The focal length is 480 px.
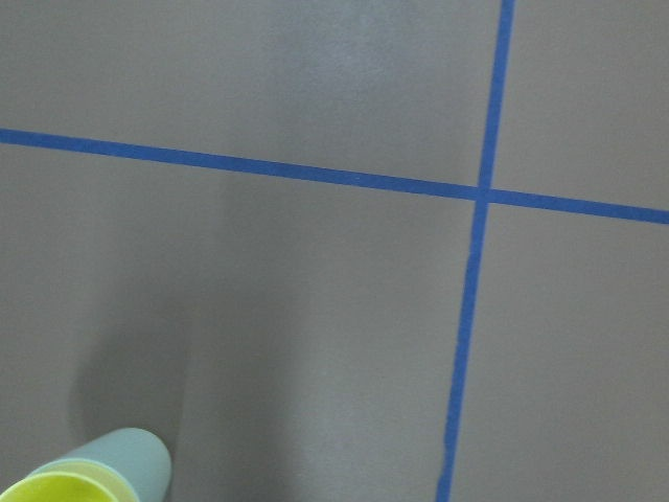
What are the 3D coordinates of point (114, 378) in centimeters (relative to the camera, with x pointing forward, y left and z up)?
(34.3, 15.7, -9.2)

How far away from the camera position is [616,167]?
368 millimetres

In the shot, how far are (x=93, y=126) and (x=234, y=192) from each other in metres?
0.110

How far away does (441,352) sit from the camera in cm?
35.9

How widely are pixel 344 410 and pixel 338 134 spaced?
20.3 cm

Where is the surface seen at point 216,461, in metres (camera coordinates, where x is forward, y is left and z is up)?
(0.348, 0.085, -0.153)

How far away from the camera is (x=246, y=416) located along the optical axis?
0.349 m

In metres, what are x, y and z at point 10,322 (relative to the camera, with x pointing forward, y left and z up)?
(0.338, 0.228, -0.052)

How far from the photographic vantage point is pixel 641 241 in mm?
369

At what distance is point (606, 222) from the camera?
36.7 cm

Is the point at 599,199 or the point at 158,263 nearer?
the point at 158,263

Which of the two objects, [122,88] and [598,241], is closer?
[122,88]

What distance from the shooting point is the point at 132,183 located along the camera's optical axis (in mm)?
344

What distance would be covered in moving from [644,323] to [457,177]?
18.4 centimetres

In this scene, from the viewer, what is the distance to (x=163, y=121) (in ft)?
1.135

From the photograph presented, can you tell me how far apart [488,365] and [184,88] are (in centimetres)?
30.2

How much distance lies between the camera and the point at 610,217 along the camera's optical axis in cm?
36.8

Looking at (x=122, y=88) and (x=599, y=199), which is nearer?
(x=122, y=88)

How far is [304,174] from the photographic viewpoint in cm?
35.3

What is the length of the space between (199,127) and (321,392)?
21.2 centimetres

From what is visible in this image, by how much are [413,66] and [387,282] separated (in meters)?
0.162
